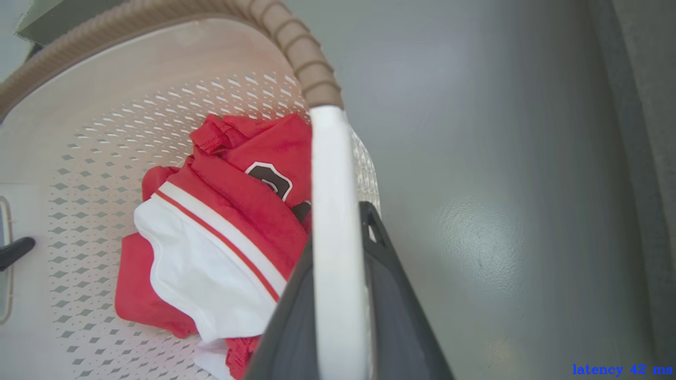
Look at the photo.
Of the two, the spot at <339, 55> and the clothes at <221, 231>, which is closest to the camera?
the clothes at <221, 231>
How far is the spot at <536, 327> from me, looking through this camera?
about 234 mm
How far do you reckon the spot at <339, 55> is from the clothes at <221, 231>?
about 285 mm
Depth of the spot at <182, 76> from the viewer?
about 166 mm
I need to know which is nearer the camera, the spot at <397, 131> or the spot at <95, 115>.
the spot at <95, 115>
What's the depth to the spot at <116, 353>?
about 191 mm
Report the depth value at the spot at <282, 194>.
about 187 mm
